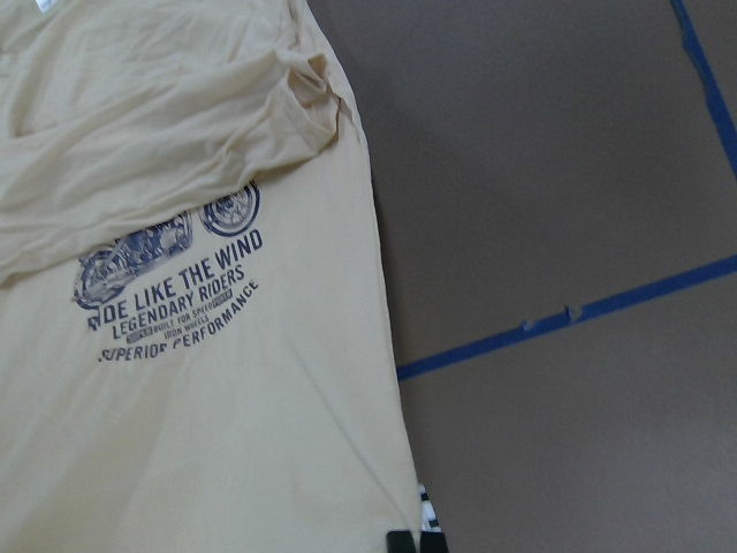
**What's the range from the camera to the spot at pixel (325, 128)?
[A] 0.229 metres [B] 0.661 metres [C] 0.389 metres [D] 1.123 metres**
C

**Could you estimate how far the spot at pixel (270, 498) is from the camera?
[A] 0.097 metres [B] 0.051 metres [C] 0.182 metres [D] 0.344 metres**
D

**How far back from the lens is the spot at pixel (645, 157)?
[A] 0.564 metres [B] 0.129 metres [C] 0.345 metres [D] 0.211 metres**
C

